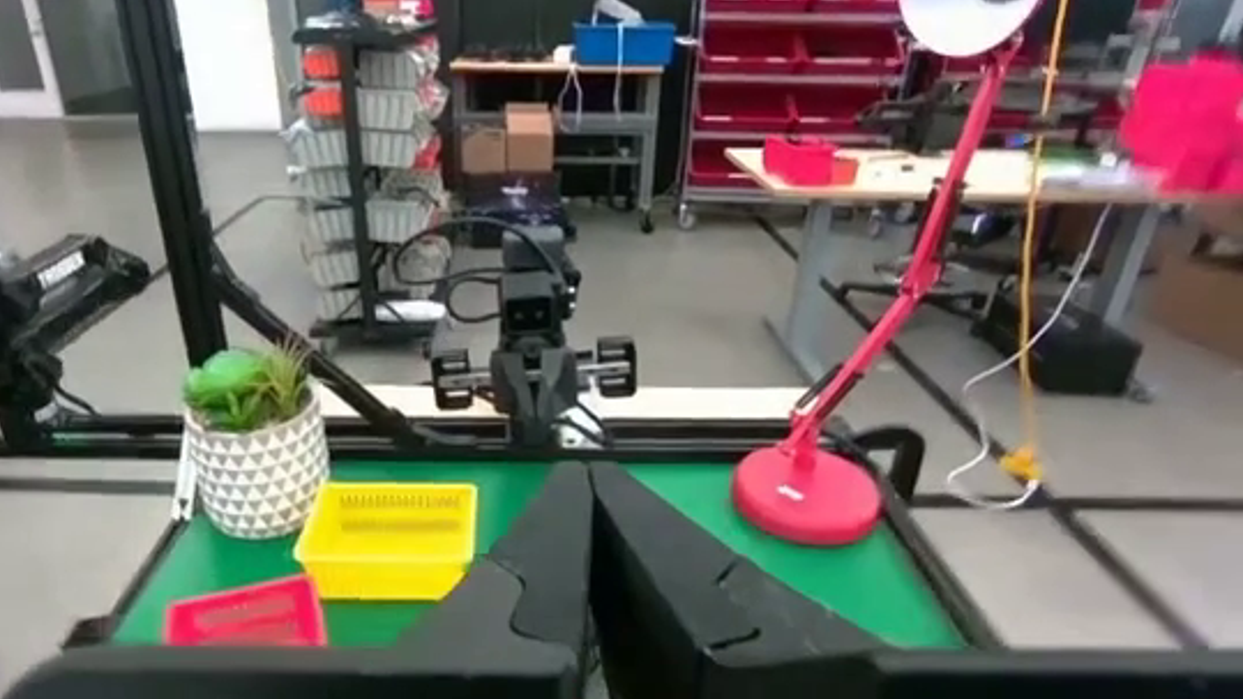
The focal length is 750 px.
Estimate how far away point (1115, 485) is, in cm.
204.7
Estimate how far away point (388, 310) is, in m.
2.75
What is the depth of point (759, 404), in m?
0.93
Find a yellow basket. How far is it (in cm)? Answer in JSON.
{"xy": [407, 566], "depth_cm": 62.8}
